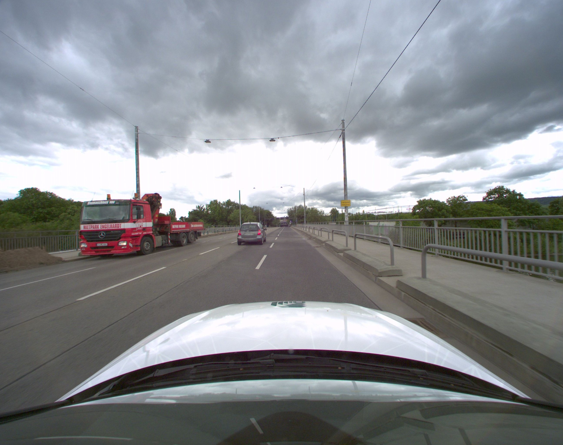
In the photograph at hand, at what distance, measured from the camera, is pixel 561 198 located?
67283 mm

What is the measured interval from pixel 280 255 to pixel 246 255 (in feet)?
5.12

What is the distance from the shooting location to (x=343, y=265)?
7306mm

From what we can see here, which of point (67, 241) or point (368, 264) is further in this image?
point (67, 241)

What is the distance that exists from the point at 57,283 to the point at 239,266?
4.89 m

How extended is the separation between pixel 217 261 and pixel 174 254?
11.3 feet

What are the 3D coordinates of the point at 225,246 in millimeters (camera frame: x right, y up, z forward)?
(-3835, -1578, 13372)

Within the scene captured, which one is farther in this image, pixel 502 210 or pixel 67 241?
pixel 502 210

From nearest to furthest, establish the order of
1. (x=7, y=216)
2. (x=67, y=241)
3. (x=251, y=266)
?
(x=251, y=266)
(x=67, y=241)
(x=7, y=216)

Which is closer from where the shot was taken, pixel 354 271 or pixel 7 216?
pixel 354 271

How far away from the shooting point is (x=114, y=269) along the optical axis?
291 inches

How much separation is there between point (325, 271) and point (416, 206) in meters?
75.0

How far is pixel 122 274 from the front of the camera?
650cm

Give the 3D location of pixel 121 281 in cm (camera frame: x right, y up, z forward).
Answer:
(-433, -156, 558)

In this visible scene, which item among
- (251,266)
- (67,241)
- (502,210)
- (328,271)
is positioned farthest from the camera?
(502,210)

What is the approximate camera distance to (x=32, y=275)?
22.8ft

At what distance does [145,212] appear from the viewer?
452 inches

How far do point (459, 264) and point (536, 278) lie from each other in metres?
1.66

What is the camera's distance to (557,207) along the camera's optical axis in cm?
7303

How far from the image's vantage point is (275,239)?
18510 mm

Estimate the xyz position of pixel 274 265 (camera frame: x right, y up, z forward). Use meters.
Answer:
(-0.39, -1.52, 7.37)

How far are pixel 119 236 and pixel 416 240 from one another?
13.4 meters

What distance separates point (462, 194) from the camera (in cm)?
6948
